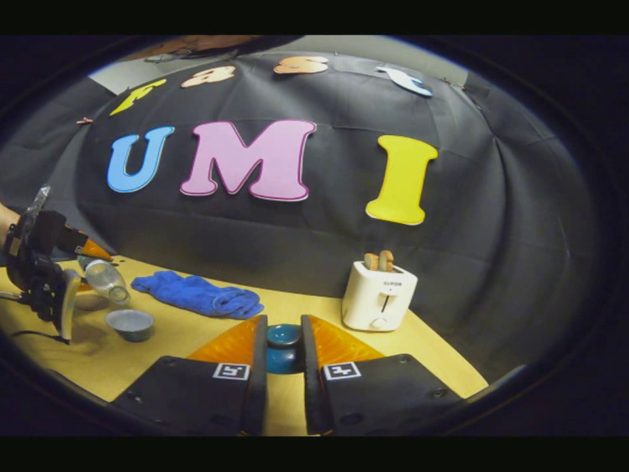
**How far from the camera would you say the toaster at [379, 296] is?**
~35.6 cm

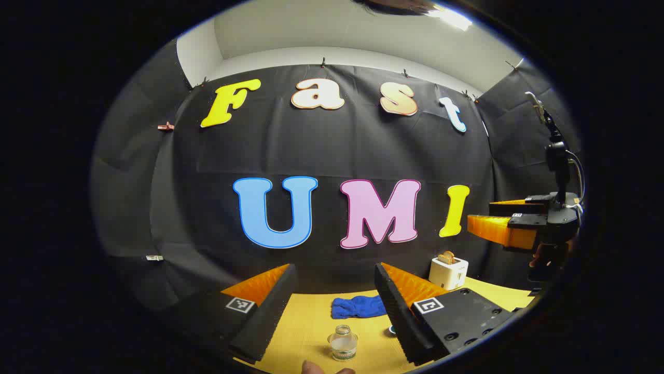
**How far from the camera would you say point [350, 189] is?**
~62.0 cm

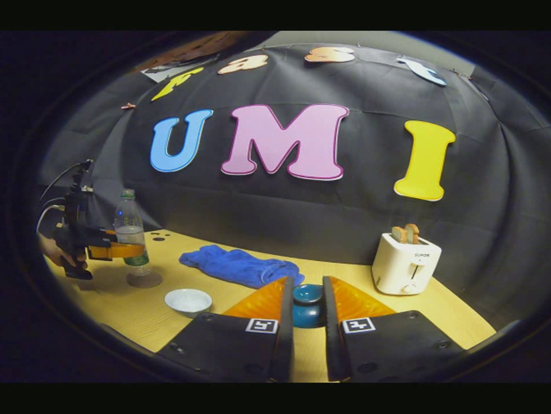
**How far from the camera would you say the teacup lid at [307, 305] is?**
~10.1 cm

